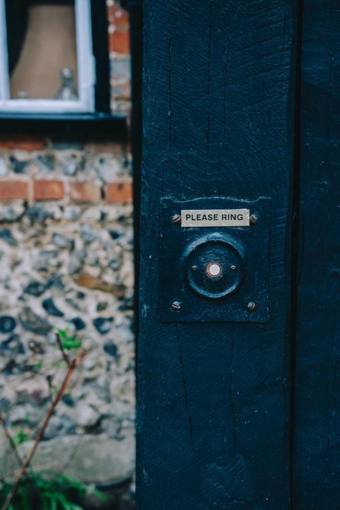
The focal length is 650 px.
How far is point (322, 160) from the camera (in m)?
1.06
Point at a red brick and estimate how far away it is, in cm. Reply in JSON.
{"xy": [84, 192], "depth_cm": 218.7}
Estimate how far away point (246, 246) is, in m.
1.03
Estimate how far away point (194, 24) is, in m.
1.02
